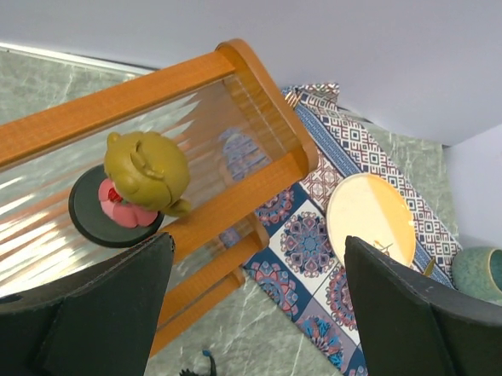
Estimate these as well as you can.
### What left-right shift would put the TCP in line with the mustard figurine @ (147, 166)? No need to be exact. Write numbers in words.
Five centimetres to the left

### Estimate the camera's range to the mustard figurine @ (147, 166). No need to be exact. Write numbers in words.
Fourteen centimetres

